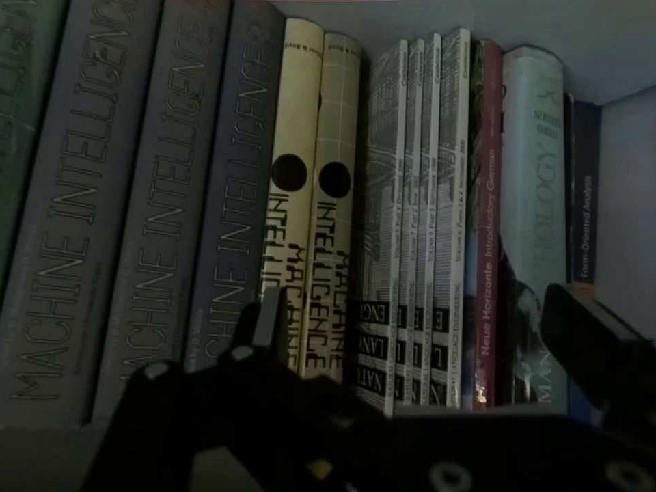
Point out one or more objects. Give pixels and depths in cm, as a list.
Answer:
- pale blue-green book (534, 137): 28.8 cm

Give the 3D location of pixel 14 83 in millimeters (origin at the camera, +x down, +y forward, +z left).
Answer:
(-77, 221, 149)

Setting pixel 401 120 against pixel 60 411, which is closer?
pixel 60 411

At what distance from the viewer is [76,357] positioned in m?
0.224

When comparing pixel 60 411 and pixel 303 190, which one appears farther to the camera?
pixel 303 190

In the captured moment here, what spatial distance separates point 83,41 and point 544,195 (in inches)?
10.73

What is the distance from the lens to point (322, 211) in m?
0.294

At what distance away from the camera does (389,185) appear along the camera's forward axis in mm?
296

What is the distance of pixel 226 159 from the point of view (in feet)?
0.888

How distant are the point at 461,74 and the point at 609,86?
12.5 cm

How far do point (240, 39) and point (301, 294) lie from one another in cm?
15.8

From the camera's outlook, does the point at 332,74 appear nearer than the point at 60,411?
No

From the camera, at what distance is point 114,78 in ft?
0.787

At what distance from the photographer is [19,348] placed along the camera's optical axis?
0.697 feet

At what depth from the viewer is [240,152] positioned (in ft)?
0.900

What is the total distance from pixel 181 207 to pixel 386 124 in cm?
14.2

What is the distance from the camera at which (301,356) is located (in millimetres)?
279

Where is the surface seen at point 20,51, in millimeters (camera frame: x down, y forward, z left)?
(-93, 223, 147)
